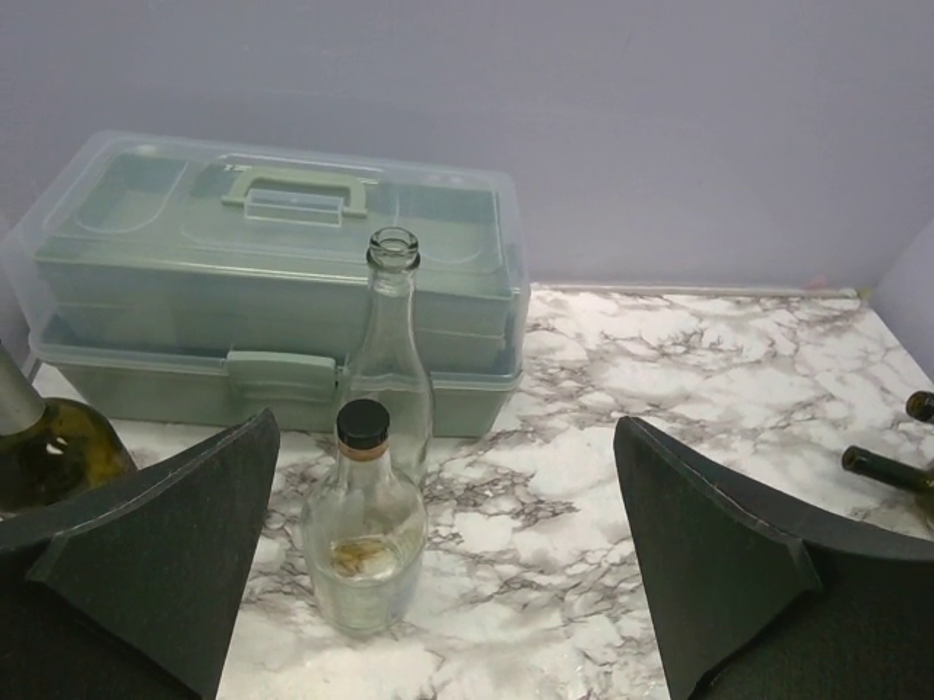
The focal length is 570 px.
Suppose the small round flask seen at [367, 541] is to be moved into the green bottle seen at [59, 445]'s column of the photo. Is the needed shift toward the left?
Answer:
Yes.
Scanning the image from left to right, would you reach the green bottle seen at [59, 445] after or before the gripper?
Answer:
Before.
